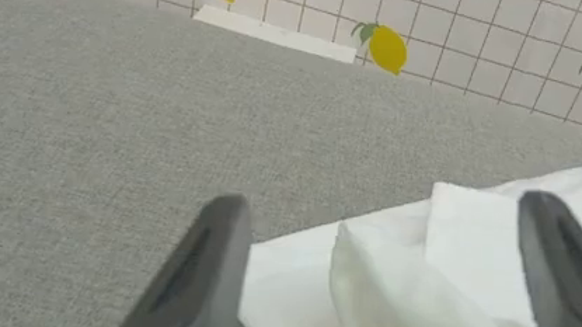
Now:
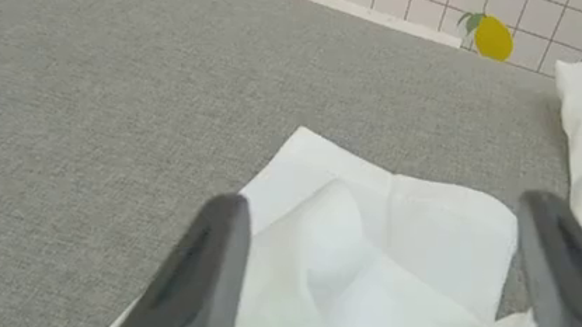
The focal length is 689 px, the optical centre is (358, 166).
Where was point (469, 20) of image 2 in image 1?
[362, 30]
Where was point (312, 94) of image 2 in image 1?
[176, 117]
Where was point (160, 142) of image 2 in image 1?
[2, 179]
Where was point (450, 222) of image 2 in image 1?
[324, 247]
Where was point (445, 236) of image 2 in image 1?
[317, 263]
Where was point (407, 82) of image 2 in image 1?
[282, 98]
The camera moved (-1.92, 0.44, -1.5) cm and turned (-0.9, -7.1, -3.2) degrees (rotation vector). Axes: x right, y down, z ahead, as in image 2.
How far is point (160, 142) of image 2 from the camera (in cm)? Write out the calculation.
Match in image 1: (2, 179)
Lens distortion: small
Without the rotation = (2, 179) rotated by (0.9, 7.1, 3.2) degrees = (104, 151)
Parallax in x = 104 - 160 = -56 px
Pixels from centre = 104 - 358 = -254 px
Depth = (focal length × move right - pixels from centre × move ahead) / parallax = (689 × (-1.92) - (-254) × (-1.5)) / (-56) = (-1322.88 - 381) / (-56) = -1703.88 / (-56) = 30.4 cm
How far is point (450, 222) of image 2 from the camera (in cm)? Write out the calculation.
Match in image 1: (324, 247)
Lens distortion: small
Without the rotation = (324, 247) rotated by (0.9, 7.1, 3.2) degrees = (405, 236)
Parallax in x = 405 - 450 = -45 px
Pixels from centre = 405 - 358 = 47 px
Depth = (focal length × move right - pixels from centre × move ahead) / parallax = (689 × (-1.92) - 47 × (-1.5)) / (-45) = (-1322.88 - (-70.5)) / (-45) = -1252.38 / (-45) = 27.8 cm
